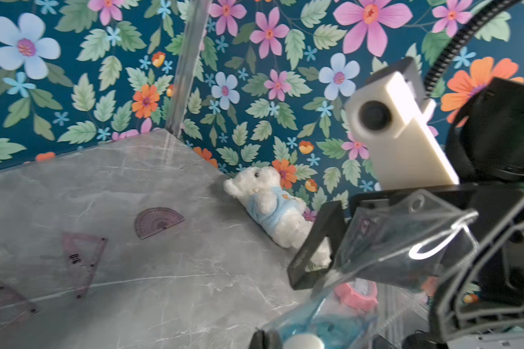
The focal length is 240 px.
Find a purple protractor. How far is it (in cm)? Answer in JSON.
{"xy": [155, 219], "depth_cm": 48.1}
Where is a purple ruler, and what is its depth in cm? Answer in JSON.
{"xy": [83, 246], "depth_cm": 38.5}
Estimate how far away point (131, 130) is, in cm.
63.7
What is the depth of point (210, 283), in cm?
44.0
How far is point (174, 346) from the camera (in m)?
0.348
